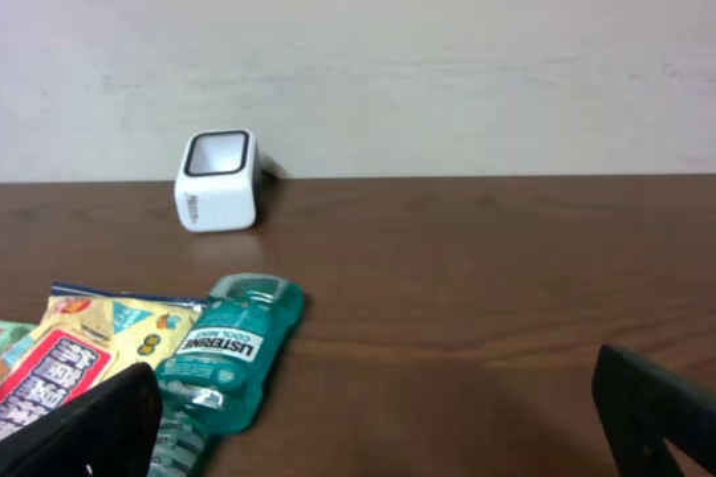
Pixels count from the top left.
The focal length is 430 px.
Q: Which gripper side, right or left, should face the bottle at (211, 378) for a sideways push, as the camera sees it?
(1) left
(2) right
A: (1) left
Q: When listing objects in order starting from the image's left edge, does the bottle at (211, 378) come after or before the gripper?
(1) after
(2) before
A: (2) before
